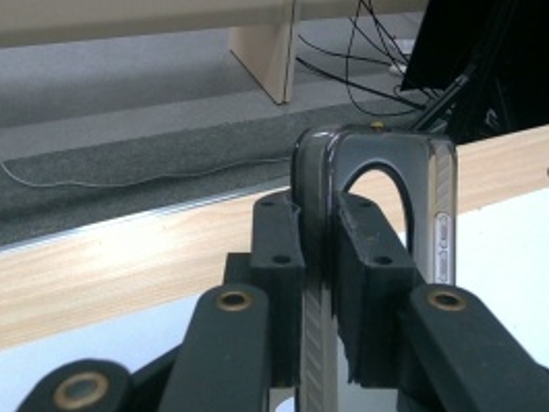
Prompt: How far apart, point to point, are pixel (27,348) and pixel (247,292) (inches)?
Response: approx 9.0 inches

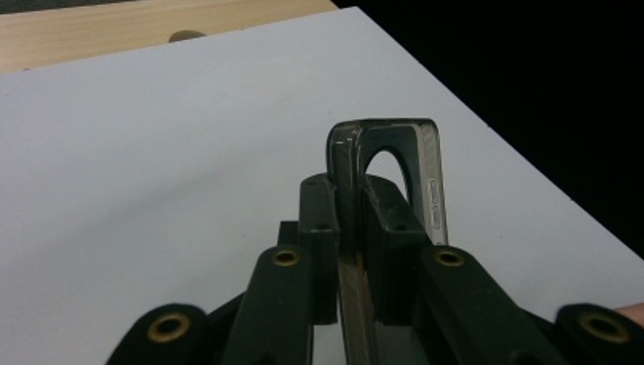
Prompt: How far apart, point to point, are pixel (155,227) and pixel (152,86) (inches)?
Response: approx 5.3 inches

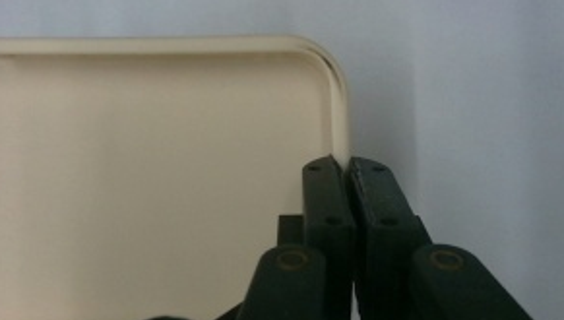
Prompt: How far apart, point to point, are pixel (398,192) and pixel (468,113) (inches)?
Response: approx 2.4 inches

